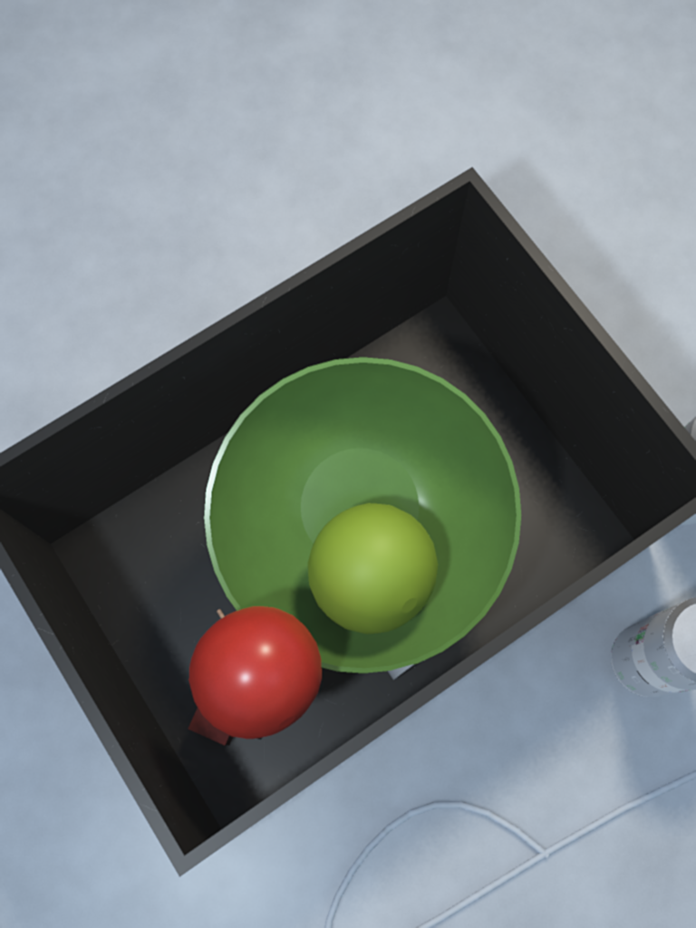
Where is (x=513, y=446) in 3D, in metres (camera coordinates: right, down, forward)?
(0.128, -0.014, 0.761)

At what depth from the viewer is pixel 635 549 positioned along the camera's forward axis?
568 millimetres

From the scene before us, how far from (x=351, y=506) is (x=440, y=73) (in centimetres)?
42.7

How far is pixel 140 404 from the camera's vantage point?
62.6cm

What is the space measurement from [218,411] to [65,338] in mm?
164

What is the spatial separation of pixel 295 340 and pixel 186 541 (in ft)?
0.576

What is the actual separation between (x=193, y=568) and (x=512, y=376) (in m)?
0.286

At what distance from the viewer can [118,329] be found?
0.793 meters

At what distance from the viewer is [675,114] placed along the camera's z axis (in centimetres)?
84.8

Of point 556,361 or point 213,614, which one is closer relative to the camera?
point 556,361

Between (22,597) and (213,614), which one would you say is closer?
(22,597)

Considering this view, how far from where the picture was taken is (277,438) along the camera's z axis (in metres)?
0.639

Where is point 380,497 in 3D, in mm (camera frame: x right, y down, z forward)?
(22, 23, 660)

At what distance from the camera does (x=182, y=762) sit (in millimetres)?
696

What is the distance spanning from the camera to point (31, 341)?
0.790 m

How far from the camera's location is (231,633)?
0.545m

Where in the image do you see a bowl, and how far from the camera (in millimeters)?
(351, 460), 658 millimeters

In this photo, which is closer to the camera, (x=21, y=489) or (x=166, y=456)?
(x=21, y=489)
